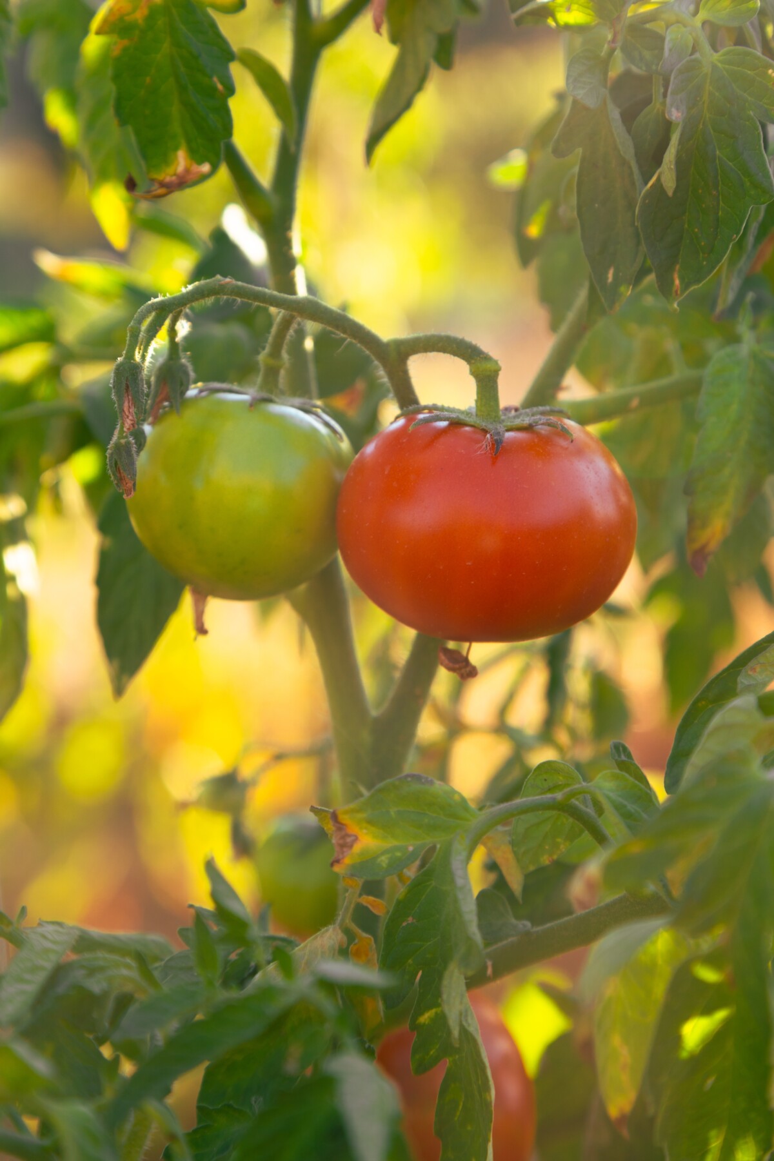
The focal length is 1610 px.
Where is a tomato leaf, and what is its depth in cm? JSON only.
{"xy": [605, 191], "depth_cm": 40.5}
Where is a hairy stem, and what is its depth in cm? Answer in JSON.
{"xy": [339, 670], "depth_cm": 48.4}
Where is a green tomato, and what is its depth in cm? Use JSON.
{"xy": [239, 493], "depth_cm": 41.7}
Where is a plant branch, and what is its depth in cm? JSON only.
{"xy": [280, 303], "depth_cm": 39.2}
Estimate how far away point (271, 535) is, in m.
0.420
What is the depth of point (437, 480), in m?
0.400
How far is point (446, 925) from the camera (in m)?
0.368
